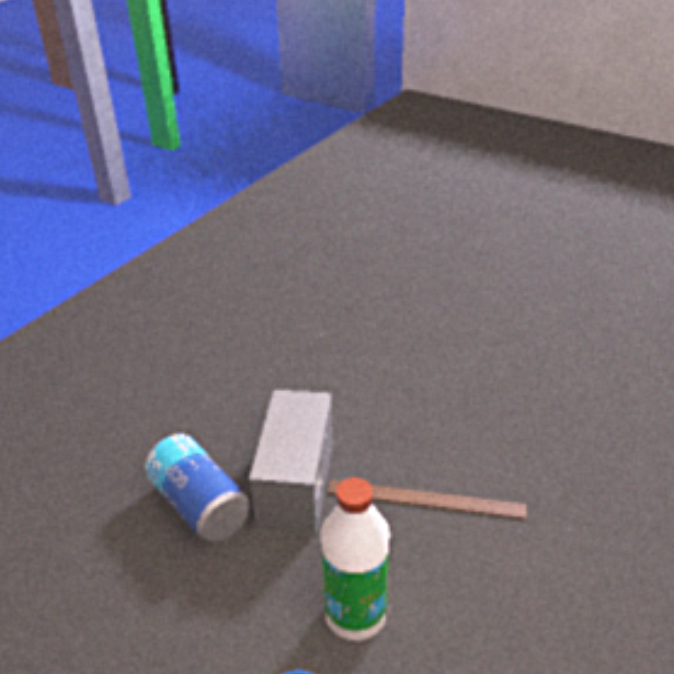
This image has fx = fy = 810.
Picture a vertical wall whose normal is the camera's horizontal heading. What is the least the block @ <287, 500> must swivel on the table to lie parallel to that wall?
about 83 degrees
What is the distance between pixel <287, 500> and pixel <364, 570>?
about 16.4 cm
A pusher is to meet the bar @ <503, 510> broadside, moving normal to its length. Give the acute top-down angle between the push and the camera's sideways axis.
about 79 degrees
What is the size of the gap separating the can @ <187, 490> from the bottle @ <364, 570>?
about 12.9 cm
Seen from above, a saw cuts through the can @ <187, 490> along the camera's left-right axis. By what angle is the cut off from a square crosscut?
about 38 degrees
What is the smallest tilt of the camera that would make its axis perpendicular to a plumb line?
about 37 degrees
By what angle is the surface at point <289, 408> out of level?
about 0 degrees
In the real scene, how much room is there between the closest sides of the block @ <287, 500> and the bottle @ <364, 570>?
about 7.8 cm
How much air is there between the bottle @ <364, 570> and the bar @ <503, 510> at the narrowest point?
about 12.2 cm
